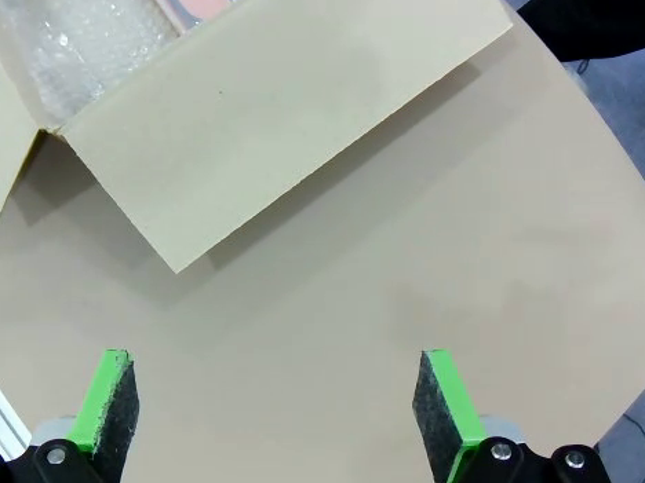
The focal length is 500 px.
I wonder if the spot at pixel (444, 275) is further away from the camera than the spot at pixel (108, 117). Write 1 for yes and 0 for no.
1
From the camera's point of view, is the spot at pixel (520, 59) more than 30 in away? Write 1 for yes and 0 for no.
0
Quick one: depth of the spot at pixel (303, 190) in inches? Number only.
15.8
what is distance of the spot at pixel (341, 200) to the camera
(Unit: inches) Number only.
15.9
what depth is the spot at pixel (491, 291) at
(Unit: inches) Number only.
16.0
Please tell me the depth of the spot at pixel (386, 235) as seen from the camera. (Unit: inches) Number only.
15.9
